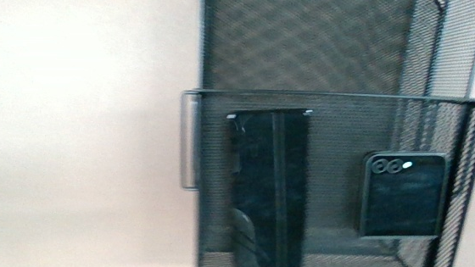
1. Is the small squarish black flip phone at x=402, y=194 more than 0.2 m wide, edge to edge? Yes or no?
no
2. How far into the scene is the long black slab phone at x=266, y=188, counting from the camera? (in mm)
303
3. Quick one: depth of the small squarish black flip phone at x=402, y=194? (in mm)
308
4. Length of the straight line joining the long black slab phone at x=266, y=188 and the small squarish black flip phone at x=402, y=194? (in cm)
13.0
